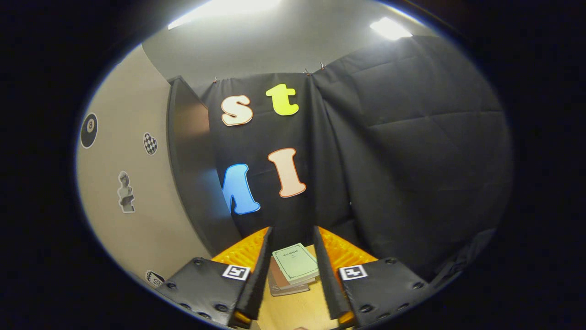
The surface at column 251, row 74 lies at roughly 0.81 m from the camera.
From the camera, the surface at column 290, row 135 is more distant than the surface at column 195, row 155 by 0.45 m.
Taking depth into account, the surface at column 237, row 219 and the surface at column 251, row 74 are 1.06 m apart.
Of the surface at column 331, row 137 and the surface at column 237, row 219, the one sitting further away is the surface at column 331, row 137.
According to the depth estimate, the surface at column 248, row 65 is 0.81 m from the camera.
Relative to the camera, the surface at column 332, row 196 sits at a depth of 0.80 m.
